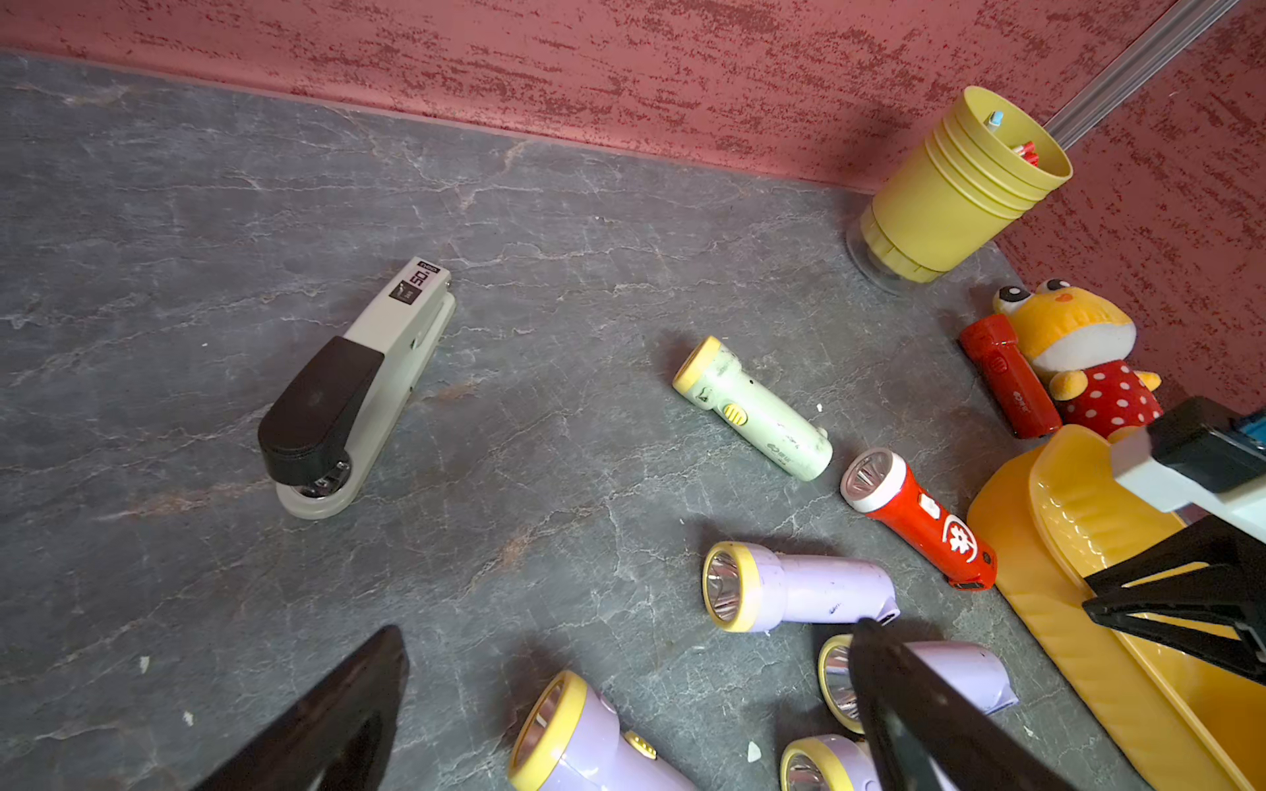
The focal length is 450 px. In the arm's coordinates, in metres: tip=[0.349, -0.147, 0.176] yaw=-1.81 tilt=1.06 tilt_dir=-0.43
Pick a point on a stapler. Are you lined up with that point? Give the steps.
Stapler: at (331, 418)
Spot straight below the gripper: (526, 669)
Offset right in the image ≈ -0.103 m
Offset up in the image ≈ 0.088 m
Image right, in the arm's axes = (cos(yaw), sin(yaw)) = (cos(-1.81), sin(-1.81)) = (-0.237, -0.972)
Image up, in the arm's axes = (-sin(yaw), cos(yaw)) = (0.972, -0.237)
Move = offset right · image right + offset up · image up = -0.103 · (-0.237, -0.972) + 0.088 · (0.972, -0.237) = (0.110, 0.079) m
Goal = tip + move = (0.349, -0.147) + (0.110, 0.079) = (0.459, -0.068) m
Distance to move = √(0.110² + 0.079²) = 0.135 m
Lined up (within 0.02 m)? 0.135 ≥ 0.02, so no
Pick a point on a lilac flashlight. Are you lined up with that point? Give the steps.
Lilac flashlight: at (762, 588)
Spot straight below the gripper: (526, 669)
Offset right in the image ≈ 0.116 m
Offset up in the image ≈ 0.034 m
Image right, in the arm's axes = (cos(yaw), sin(yaw)) = (cos(-1.81), sin(-1.81)) = (-0.237, -0.972)
Image up, in the arm's axes = (-sin(yaw), cos(yaw)) = (0.972, -0.237)
Move = offset right · image right + offset up · image up = 0.116 · (-0.237, -0.972) + 0.034 · (0.972, -0.237) = (0.006, -0.121) m
Goal = tip + move = (0.349, -0.147) + (0.006, -0.121) = (0.355, -0.268) m
Distance to move = √(0.006² + (-0.121)²) = 0.121 m
Lined up (within 0.02 m)? 0.121 ≥ 0.02, so no
